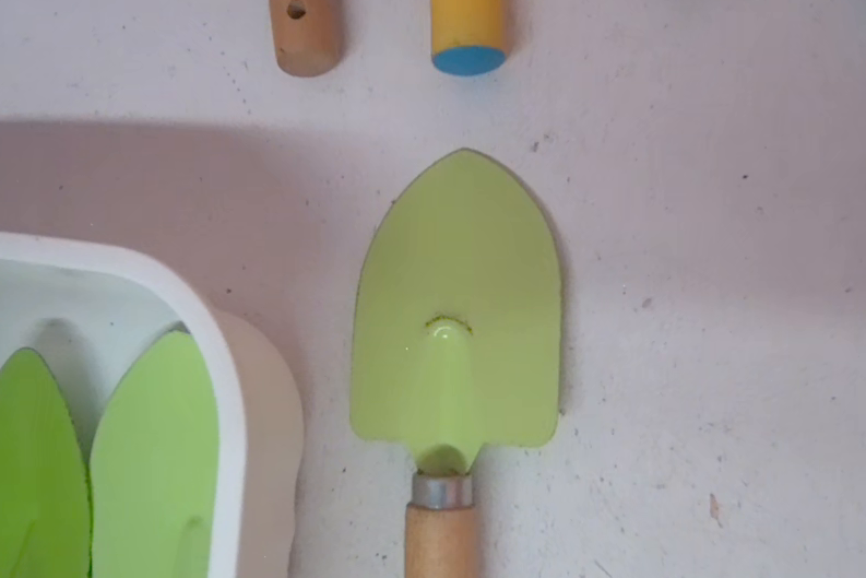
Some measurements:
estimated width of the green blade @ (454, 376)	7.0 centimeters
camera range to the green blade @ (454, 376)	23.5 centimeters
